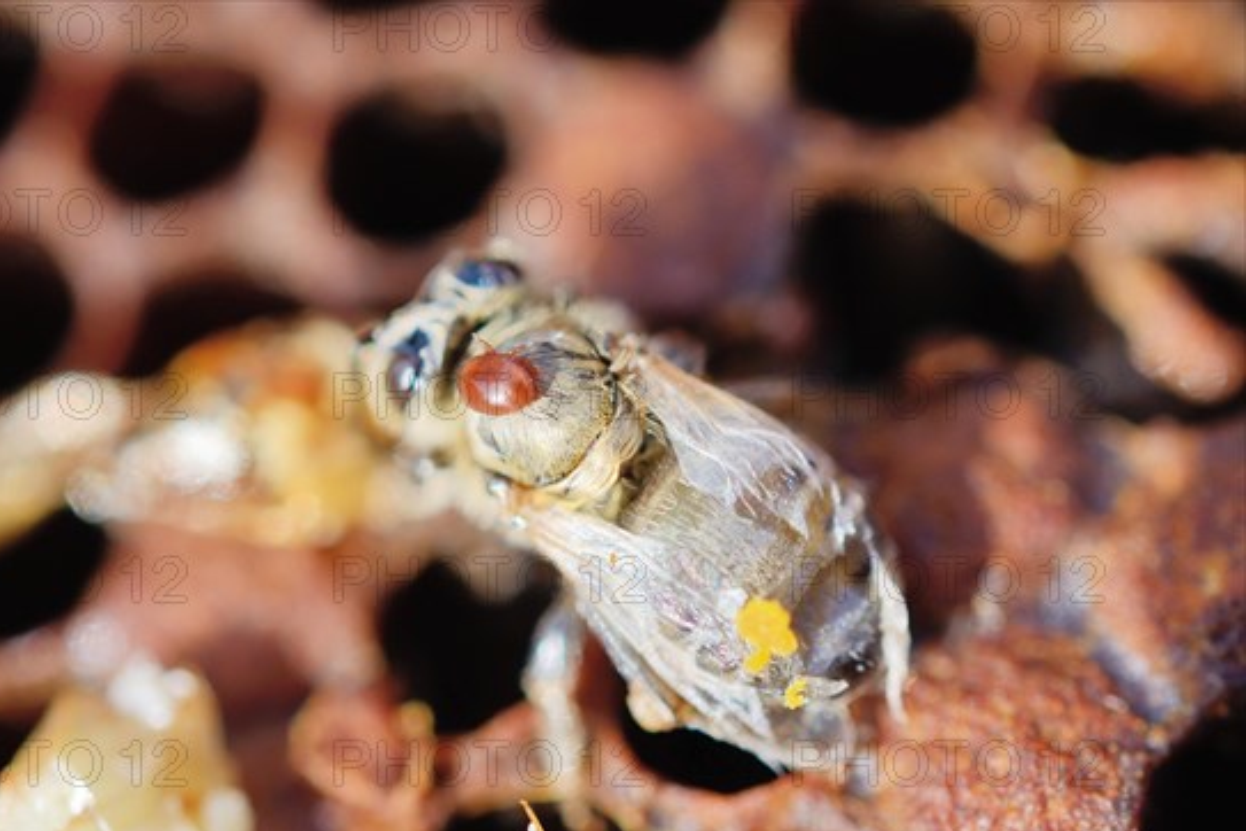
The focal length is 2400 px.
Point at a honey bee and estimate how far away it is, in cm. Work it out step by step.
Location: (648, 508)
Opposite edges: (405, 306), (900, 710)
Size in pixels = sqrt((900 - 405)**2 + (710 - 306)**2) = 639 px
Actual size ~ 1.3 cm
Distance from the camera = focal length * actual size / size in pixels = 2400 * 1.3 / 639 = 4.9 cm
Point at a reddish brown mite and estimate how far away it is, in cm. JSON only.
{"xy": [499, 382], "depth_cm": 4.8}
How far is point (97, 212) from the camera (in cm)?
6.0
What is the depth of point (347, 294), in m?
0.060
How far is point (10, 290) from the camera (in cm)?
6.2
